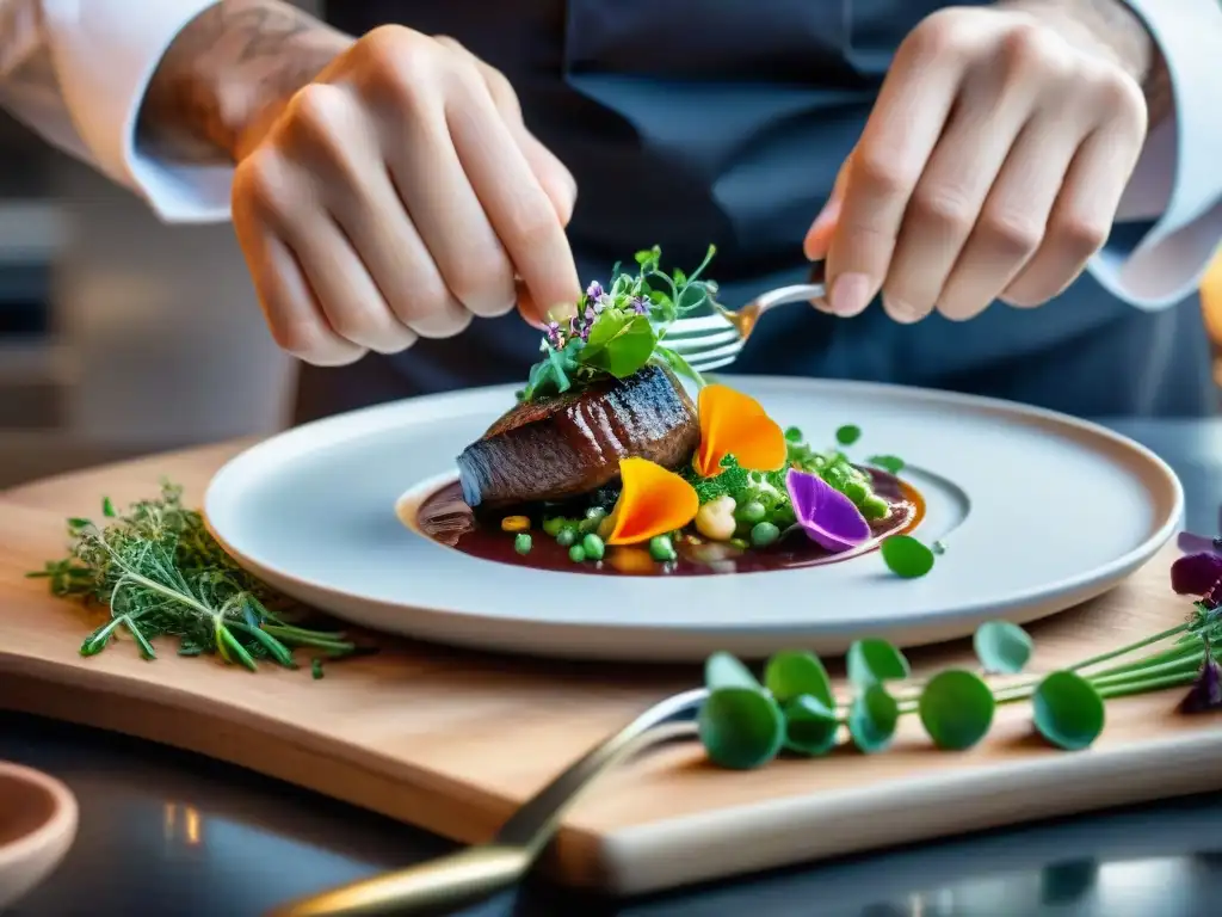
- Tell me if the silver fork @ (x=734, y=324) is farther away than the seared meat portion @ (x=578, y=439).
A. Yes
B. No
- A.
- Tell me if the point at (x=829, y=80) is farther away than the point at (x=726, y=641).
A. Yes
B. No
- A.
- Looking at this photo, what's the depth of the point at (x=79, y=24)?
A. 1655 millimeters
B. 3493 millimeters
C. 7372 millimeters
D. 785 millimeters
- D.
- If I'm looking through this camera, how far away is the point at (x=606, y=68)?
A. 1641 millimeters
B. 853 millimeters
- B.
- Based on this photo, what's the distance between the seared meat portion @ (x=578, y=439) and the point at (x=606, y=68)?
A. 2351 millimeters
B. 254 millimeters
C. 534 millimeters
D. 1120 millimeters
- B.
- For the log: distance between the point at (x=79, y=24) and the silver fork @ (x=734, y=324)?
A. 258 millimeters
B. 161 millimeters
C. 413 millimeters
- A.
